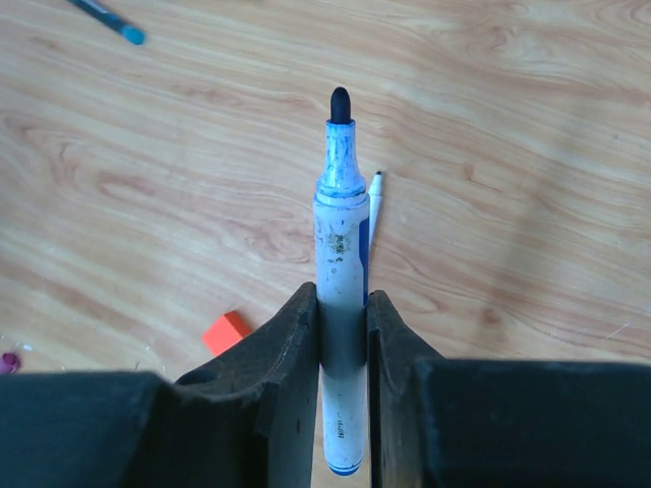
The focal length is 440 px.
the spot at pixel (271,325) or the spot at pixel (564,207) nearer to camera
The spot at pixel (271,325)

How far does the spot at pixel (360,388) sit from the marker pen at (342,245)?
About 5.2 cm

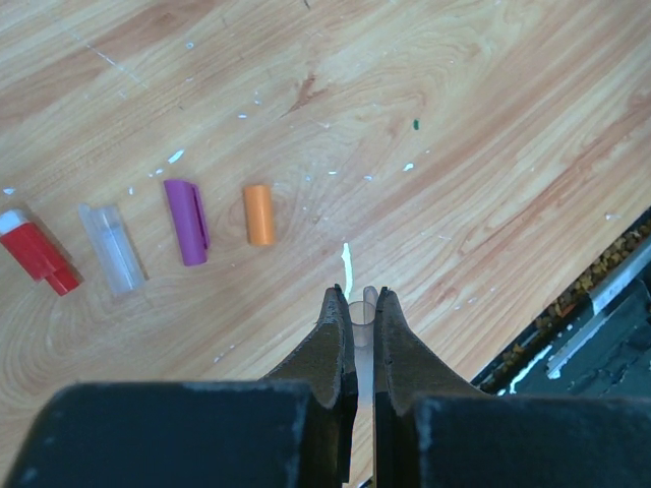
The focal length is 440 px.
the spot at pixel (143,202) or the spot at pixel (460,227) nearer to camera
The spot at pixel (143,202)

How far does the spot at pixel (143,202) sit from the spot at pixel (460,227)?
About 17.7 cm

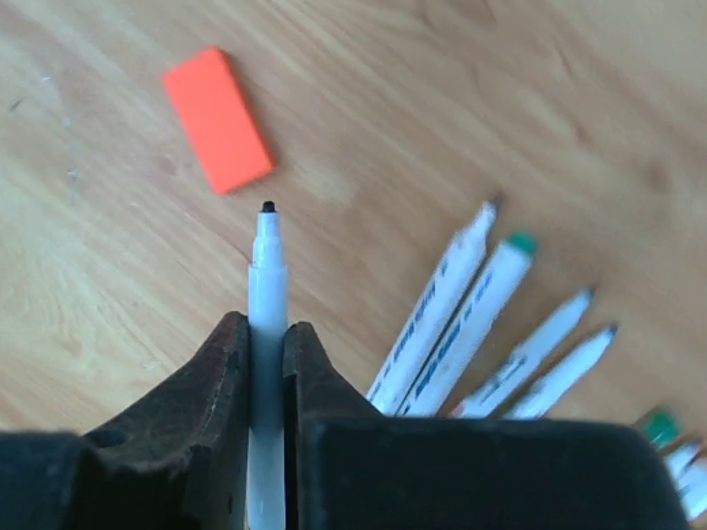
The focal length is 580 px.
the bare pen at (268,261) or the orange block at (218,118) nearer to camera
The bare pen

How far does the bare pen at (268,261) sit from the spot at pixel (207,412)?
About 5.3 cm

